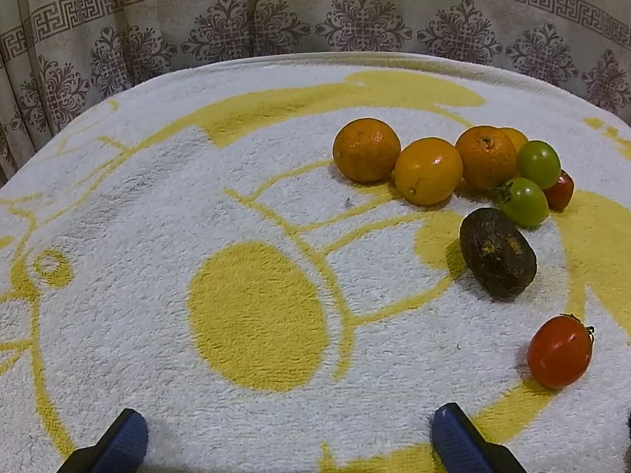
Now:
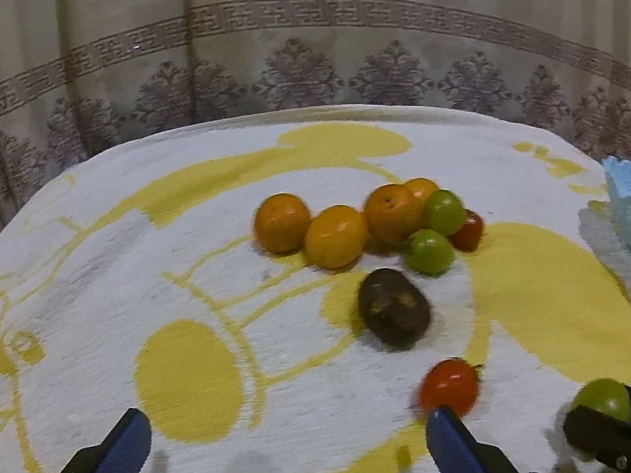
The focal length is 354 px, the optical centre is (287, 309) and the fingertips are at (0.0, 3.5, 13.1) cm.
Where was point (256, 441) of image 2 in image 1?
[343, 392]
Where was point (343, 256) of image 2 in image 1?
[436, 192]
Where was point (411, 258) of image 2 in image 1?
[507, 206]
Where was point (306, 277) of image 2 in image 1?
[395, 210]
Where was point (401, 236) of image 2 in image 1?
[496, 182]
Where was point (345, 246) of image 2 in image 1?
[439, 181]
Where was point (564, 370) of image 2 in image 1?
out of view
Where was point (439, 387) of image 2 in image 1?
[553, 346]
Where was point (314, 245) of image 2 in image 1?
[405, 176]
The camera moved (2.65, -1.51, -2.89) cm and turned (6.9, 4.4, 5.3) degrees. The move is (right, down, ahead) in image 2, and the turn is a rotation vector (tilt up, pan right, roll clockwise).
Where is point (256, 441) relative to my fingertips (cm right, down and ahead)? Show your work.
Same point in image 1: (343, 392)
Lens distortion: small
With the camera's turn undone = (343, 392) rotated by (-6.9, -4.4, -5.3) degrees = (326, 433)
Shift in x = 326 - 256 = 70 px
Pixels from centre = 326 - 287 = 39 px
Depth = (focal length * move right - pixels from centre * move ahead) / shift = (354 * 2.65 - 39 * (-2.89)) / 70 = (938.1 - (-112.71)) / 70 = 1050.81 / 70 = 15.0 cm
Right of the camera ~ -1.4 cm
Down from the camera ~ 5.9 cm
Offset = (right, down, depth) - fingertips = (-1.4, 5.9, 15.0) - (0.0, 3.5, 13.1) = (-1.4, 2.4, 1.9) cm
Between the fingers? no
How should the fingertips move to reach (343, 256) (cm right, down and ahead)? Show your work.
Same point in image 1: (436, 192)
Lens distortion: too large to triangulate
Depth ~ 20.4 cm
Right of the camera = (x - centre x) * depth / focal length = (343 - 287) * 20.4 / 354 = 3.2 cm
Down from the camera = (y - centre y) * depth / focal length = (256 - 309) * 20.4 / 354 = -3.1 cm
Offset = (right, down, depth) - fingertips = (3.2, -3.1, 20.4) - (0.0, 3.5, 13.1) = (3.2, -6.6, 7.3) cm
Between the fingers? no
